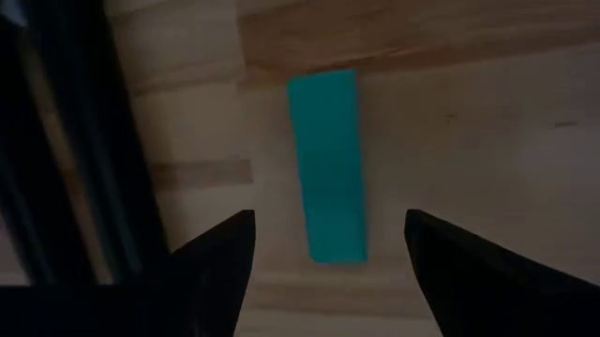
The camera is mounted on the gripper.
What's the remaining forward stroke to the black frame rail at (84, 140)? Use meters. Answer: 0.042 meters along the approach axis.
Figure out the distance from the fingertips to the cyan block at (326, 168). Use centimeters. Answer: Close to 2.7 centimeters.
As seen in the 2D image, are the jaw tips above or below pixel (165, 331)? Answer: In the 2D image, the jaw tips are above pixel (165, 331).
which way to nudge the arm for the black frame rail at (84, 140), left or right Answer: Left for the black frame rail at (84, 140).
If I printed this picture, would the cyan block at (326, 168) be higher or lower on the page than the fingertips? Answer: In the picture, the cyan block at (326, 168) appears higher than the fingertips.
